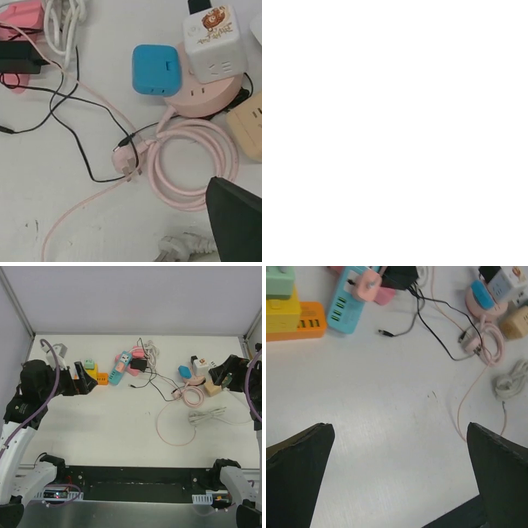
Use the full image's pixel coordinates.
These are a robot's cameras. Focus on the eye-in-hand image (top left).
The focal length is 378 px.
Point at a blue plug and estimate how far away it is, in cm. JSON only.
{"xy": [156, 70], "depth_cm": 44.3}
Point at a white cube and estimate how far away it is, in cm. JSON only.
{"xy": [214, 31], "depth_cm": 37.8}
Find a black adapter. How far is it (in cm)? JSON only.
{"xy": [10, 59], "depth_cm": 51.6}
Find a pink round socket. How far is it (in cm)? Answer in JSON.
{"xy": [207, 96], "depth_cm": 42.1}
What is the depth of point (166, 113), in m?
0.451
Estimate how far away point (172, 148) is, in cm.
46.5
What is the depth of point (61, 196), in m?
0.503
